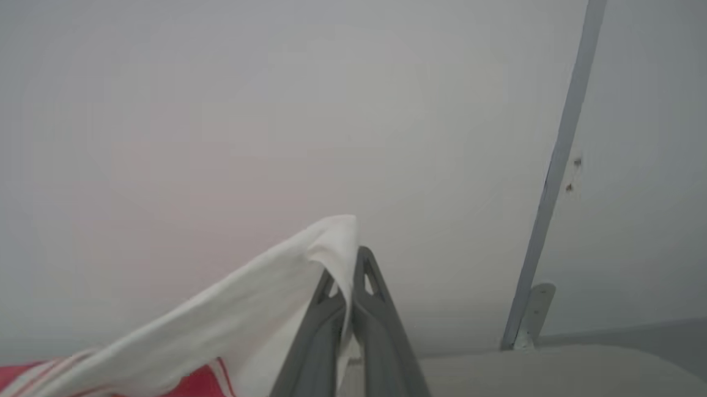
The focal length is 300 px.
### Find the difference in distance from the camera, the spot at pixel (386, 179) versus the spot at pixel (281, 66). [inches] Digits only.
2.1

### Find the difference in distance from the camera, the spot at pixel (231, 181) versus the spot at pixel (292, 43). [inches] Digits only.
1.9

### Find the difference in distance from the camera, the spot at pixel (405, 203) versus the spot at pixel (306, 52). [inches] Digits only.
2.8

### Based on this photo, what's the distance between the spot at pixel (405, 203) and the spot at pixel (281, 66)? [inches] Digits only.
7.7

